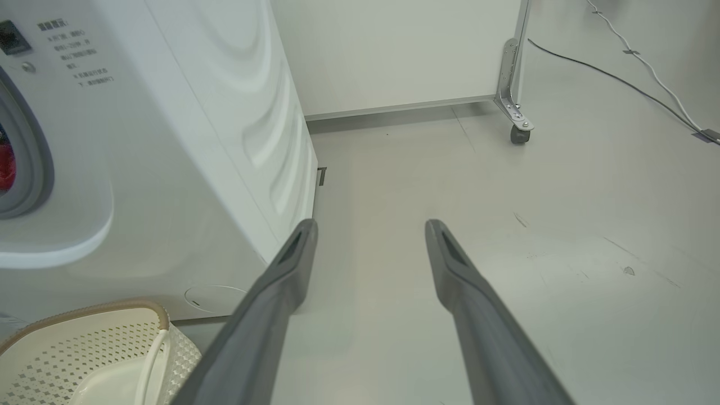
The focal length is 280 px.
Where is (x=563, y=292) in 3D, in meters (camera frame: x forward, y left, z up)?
(0.471, -0.362, -0.120)

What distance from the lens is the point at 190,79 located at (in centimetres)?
25.8

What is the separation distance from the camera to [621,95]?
887mm

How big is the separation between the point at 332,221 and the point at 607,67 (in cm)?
135.8

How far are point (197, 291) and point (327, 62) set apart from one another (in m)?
0.669

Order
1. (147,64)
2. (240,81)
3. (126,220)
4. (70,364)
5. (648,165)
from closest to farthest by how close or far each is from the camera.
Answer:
(147,64) < (126,220) < (240,81) < (70,364) < (648,165)

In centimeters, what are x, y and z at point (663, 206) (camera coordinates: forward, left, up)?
(55.5, -65.9, 3.7)

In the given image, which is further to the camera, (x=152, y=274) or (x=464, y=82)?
(x=464, y=82)

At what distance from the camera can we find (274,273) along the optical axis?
83 mm

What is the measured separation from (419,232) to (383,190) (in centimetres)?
17.0

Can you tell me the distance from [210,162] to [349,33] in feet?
2.056

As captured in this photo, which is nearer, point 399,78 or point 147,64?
point 147,64

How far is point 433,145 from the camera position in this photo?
0.819 metres

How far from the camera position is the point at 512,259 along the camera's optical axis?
1.738 feet

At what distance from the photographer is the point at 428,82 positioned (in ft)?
2.620

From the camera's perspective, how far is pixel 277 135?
48.9cm

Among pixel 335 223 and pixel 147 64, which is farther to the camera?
pixel 335 223

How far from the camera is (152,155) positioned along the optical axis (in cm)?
24.6

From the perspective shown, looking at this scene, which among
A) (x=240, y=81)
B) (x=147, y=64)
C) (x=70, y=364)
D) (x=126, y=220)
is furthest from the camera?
(x=70, y=364)

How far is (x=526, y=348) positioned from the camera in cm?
6.1

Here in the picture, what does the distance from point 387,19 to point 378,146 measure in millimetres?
325

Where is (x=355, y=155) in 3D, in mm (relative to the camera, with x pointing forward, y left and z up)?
(846, 4, 209)

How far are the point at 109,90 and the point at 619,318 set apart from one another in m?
0.698
